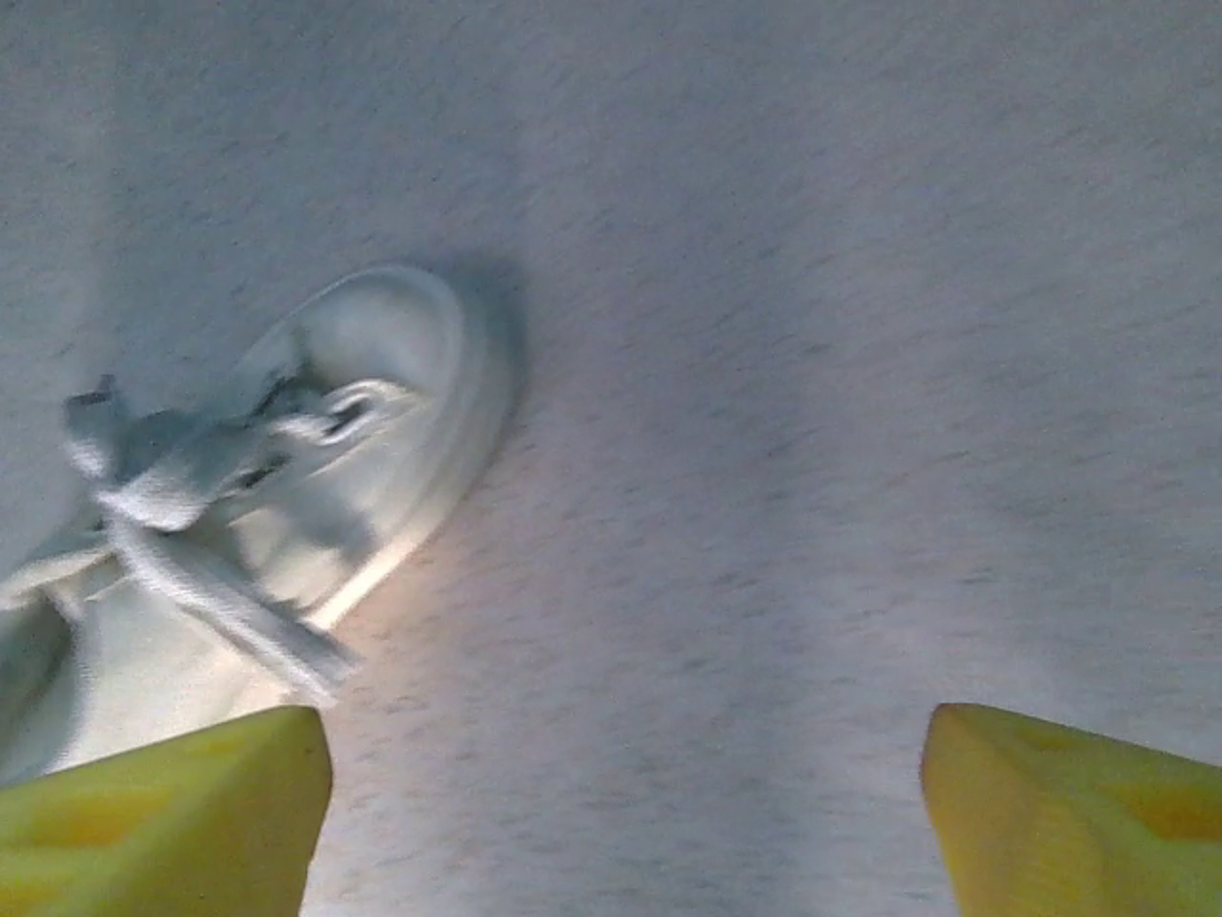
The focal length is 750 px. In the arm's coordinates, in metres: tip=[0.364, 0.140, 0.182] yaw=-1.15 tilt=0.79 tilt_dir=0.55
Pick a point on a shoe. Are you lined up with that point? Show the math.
Shoe: pixel (239, 520)
Spot straight below the gripper: (685, 725)
Offset right in the image ≈ -0.132 m
Offset up in the image ≈ 0.061 m
Image right, in the arm's axes = (cos(yaw), sin(yaw)) = (cos(-1.15), sin(-1.15)) = (0.408, -0.913)
Image up, in the arm's axes = (-sin(yaw), cos(yaw)) = (0.913, 0.408)
Move = offset right × image right + offset up × image up = -0.132 × (0.408, -0.913) + 0.061 × (0.913, 0.408) = (0.002, 0.145) m
Target = tip + move = (0.364, 0.140) + (0.002, 0.145) = (0.366, 0.285) m
Distance to move = √(0.002² + 0.145²) = 0.145 m
Lined up (within 0.02 m)? 0.145 ≥ 0.02, so no
